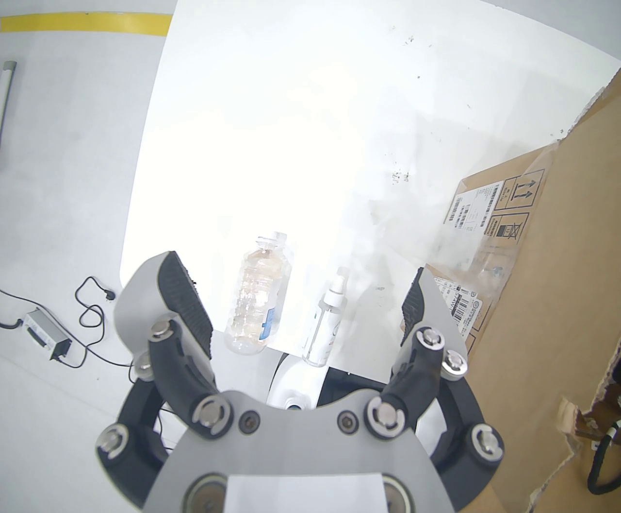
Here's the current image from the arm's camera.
Operator: Jaw opening for the plastic bottle at column 328, row 312?
(A) 38 mm (B) 19 mm
Robot: (A)
Operator: Farther one, the box at column 537, row 259 or the plastic bottle at column 328, row 312?
(A) the plastic bottle (B) the box
Robot: (A)
